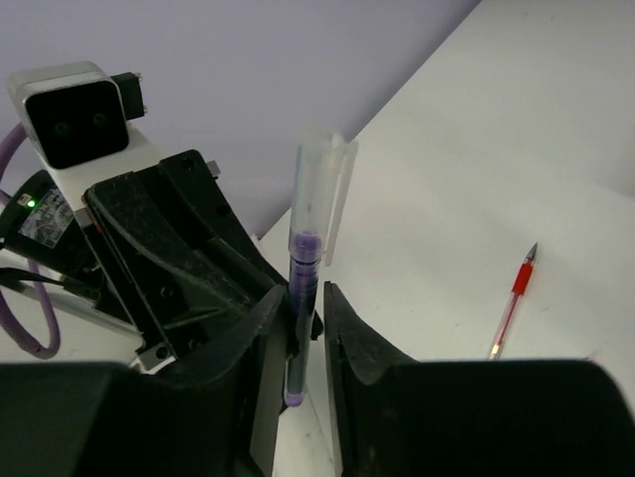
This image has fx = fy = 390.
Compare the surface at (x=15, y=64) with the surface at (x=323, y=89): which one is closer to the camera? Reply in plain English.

The surface at (x=15, y=64) is in front.

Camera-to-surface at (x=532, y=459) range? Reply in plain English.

That's 1.1in.

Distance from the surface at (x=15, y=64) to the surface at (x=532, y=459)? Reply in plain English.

About 27.9in.

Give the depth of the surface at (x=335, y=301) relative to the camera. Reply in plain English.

It's roughly 4.8in from the lens.

